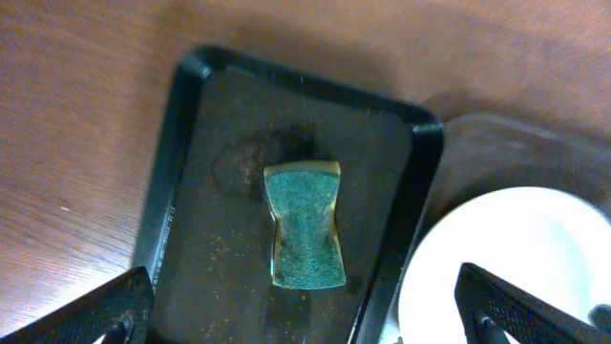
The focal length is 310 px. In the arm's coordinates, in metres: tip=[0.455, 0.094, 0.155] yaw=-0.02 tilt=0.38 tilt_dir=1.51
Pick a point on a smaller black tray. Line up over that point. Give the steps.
Smaller black tray: pixel (258, 115)
Spot straight below the gripper: (302, 204)
Offset right in the image: about -0.035 m
Offset up in the image: about 0.066 m
Image right, in the arm's axes = (cos(yaw), sin(yaw)) = (cos(-0.02), sin(-0.02)) = (1.000, -0.020)
Image up, in the arm's axes = (-sin(yaw), cos(yaw)) = (0.020, 1.000)
Move = offset right * image right + offset up * image up = -0.035 * (1.000, -0.020) + 0.066 * (0.020, 1.000) = (-0.034, 0.067) m
Goal = tip + move = (0.455, 0.094) + (-0.034, 0.067) = (0.421, 0.161) m
Distance to move = sqrt((-0.034)^2 + 0.067^2) = 0.075 m
Lined up before the move (within 0.02 m)? 0.075 >= 0.02, so no
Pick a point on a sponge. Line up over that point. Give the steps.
Sponge: pixel (302, 182)
Spot straight below the gripper: (302, 204)
Offset right in the image: about 0.000 m
Offset up in the image: about 0.016 m
Image right, in the arm's axes = (cos(yaw), sin(yaw)) = (cos(-0.02), sin(-0.02)) = (1.000, -0.020)
Image up, in the arm's axes = (-sin(yaw), cos(yaw)) = (0.020, 1.000)
Move = offset right * image right + offset up * image up = 0.000 * (1.000, -0.020) + 0.016 * (0.020, 1.000) = (0.000, 0.016) m
Goal = tip + move = (0.455, 0.094) + (0.000, 0.016) = (0.455, 0.110) m
Distance to move = sqrt(0.000^2 + 0.016^2) = 0.016 m
Lined up before the move (within 0.02 m)? 0.016 < 0.02, so yes
